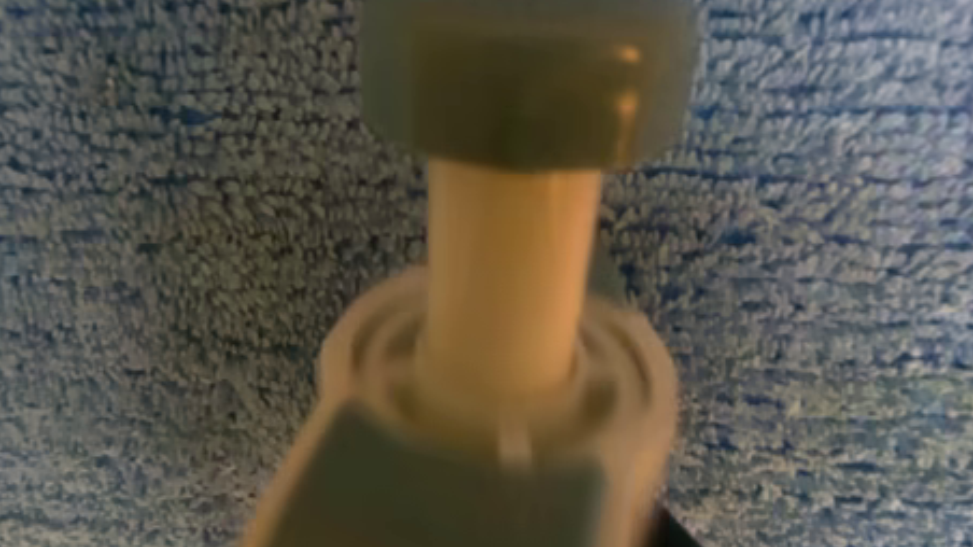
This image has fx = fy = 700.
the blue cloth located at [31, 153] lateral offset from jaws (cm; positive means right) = -5.7
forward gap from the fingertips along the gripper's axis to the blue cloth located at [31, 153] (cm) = 1.4
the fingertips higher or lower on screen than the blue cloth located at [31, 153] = lower
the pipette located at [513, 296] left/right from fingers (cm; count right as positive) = 0.7
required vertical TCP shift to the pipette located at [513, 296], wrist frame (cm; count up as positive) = 3.2
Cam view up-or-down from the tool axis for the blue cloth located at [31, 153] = up
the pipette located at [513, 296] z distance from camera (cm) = 8.0
